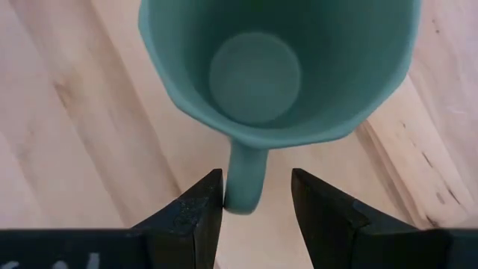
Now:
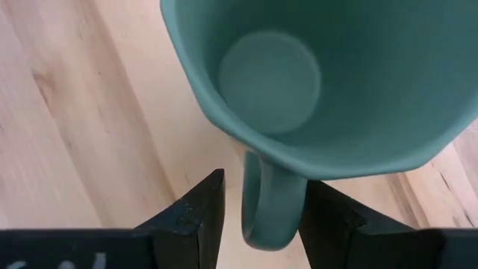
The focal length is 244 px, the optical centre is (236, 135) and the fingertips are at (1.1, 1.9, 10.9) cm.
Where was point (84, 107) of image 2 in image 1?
[96, 110]
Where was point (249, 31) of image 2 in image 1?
[233, 32]
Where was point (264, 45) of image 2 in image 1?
[249, 46]
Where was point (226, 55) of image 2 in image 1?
[215, 56]
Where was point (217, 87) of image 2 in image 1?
[206, 87]
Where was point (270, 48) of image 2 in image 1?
[255, 48]
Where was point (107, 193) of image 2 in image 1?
[122, 185]
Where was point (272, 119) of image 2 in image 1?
[258, 111]
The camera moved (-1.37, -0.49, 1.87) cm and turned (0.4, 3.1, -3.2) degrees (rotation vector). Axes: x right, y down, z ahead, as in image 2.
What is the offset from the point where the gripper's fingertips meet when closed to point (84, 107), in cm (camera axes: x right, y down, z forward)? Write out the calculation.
Same point in image 1: (96, 110)
Lens distortion: small
Corrected for the turn = (96, 110) rotated by (-0.4, -3.1, 3.2) degrees = (80, 103)
Disparity in x = 80 - 84 = -4 px, too small to triangulate
Depth by eye ~ 14.6 cm
Right of the camera = (x - centre x) * depth / focal length = (84 - 236) * 14.6 / 244 = -9.1 cm
Down from the camera = (y - centre y) * depth / focal length = (107 - 135) * 14.6 / 244 = -1.7 cm
Offset = (right, down, depth) - fingertips = (-9.1, -1.7, 14.6) - (1.1, 1.9, 10.9) = (-10.2, -3.6, 3.7) cm
Is that point where the fingertips would close? no
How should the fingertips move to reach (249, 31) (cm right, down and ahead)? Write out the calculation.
Same point in image 1: (233, 32)
Lens distortion: small
Corrected for the turn = (233, 32) rotated by (-0.4, -3.1, 3.2) degrees = (226, 33)
Disparity in x = 226 - 249 = -23 px
Pixels from centre = 226 - 236 = -10 px
Depth = (focal length * move right - pixels from centre * move ahead) / disparity = (244 * (-1.37) - (-10) * 1.87) / (-23) = (-334.28 - (-18.7)) / (-23) = -315.58 / (-23) = 13.7 cm
Right of the camera = (x - centre x) * depth / focal length = (249 - 236) * 13.7 / 244 = 0.7 cm
Down from the camera = (y - centre y) * depth / focal length = (31 - 135) * 13.7 / 244 = -5.8 cm
Offset = (right, down, depth) - fingertips = (0.7, -5.8, 13.7) - (1.1, 1.9, 10.9) = (-0.4, -7.7, 2.8) cm
Is that point where the fingertips would close? no
